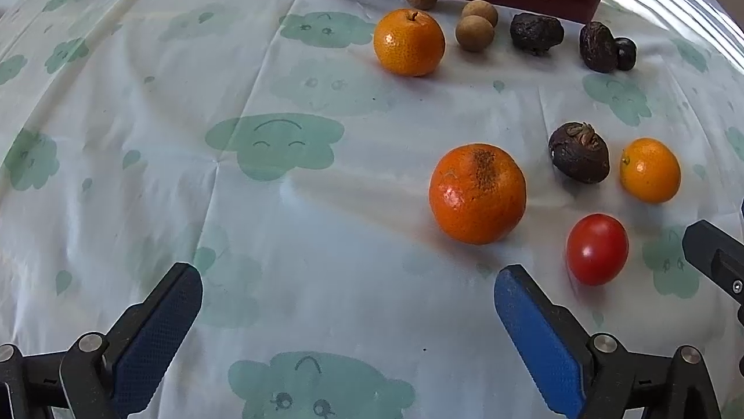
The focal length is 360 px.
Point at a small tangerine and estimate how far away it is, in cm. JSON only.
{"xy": [408, 42], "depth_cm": 17.9}
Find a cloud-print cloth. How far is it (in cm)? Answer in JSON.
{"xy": [113, 130], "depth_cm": 18.3}
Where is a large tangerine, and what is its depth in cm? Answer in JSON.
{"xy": [477, 193], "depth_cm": 12.7}
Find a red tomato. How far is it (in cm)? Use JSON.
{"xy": [597, 248], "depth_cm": 11.8}
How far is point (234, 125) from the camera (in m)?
0.183
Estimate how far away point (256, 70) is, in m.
0.207
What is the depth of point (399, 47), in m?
0.181
